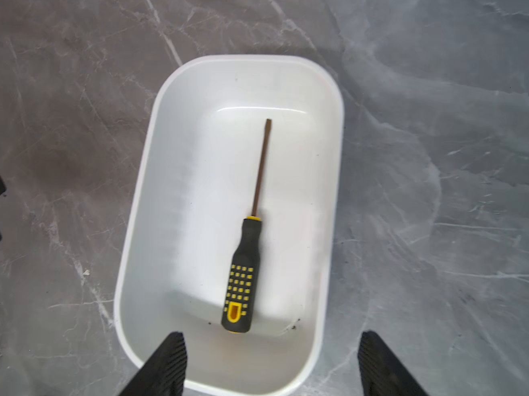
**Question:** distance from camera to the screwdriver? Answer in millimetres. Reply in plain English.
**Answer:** Looks like 239mm.

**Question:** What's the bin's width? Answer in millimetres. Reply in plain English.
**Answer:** 165mm

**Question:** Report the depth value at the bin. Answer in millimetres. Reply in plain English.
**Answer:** Roughly 280mm.

